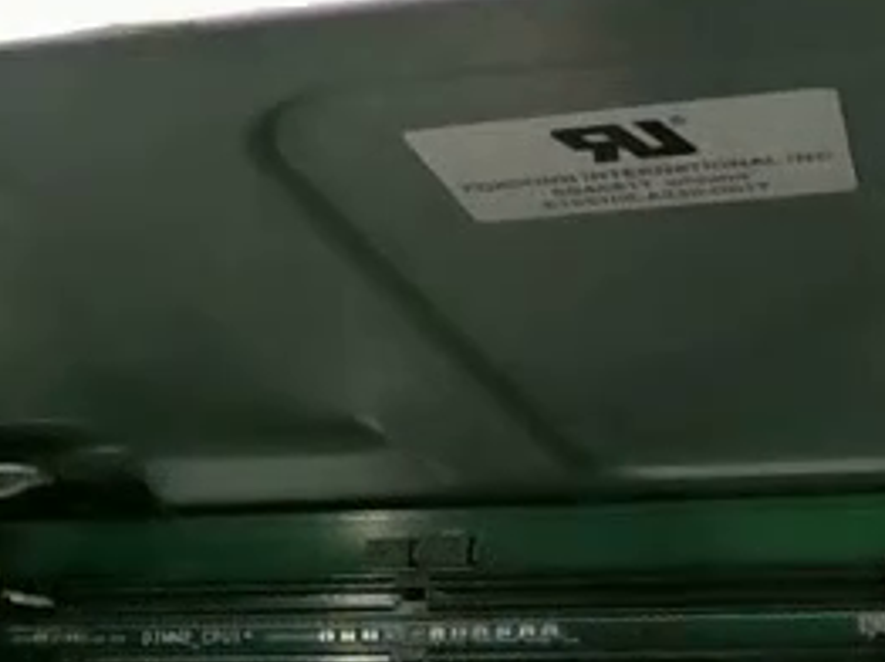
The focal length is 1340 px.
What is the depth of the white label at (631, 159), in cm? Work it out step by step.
True size: about 2.9 cm
Endpoints: (441, 178), (845, 139)
Size in the image = sqrt((845 - 441)^2 + (178 - 139)^2) = 406 px
Depth = focal length * true size / size in the image = 1340 * 2.9 / 406 = 9.6 cm
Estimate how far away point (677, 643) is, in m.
0.181
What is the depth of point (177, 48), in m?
0.057
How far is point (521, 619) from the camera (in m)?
0.187
